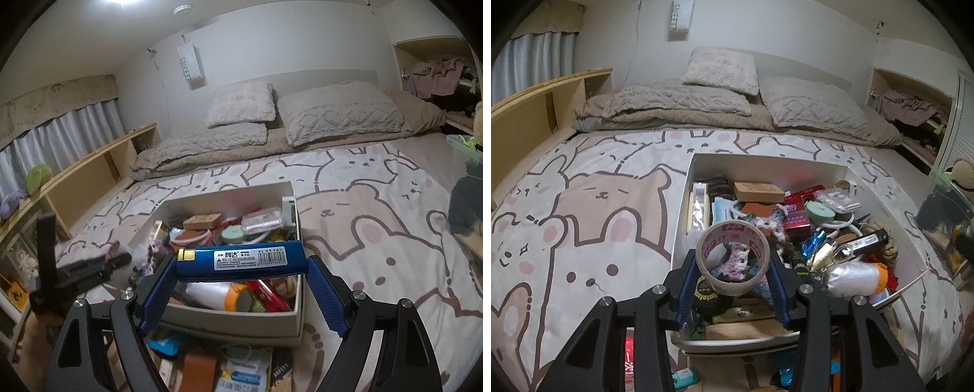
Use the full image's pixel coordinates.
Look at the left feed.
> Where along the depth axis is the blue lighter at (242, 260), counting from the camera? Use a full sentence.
The blue lighter at (242, 260) appears at a camera distance of 10.7 centimeters.
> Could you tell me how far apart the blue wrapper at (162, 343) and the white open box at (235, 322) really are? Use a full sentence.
The segment joining the blue wrapper at (162, 343) and the white open box at (235, 322) has a length of 13.5 centimeters.
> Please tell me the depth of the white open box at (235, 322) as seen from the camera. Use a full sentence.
The white open box at (235, 322) has a depth from the camera of 16.2 centimeters.
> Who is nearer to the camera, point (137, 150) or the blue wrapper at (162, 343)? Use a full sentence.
When point (137, 150) and the blue wrapper at (162, 343) are compared by distance to the camera, the closer is the blue wrapper at (162, 343).
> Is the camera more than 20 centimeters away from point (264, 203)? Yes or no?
yes
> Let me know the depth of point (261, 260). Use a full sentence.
Point (261, 260) lies at roughly 10.7 centimeters from the camera.
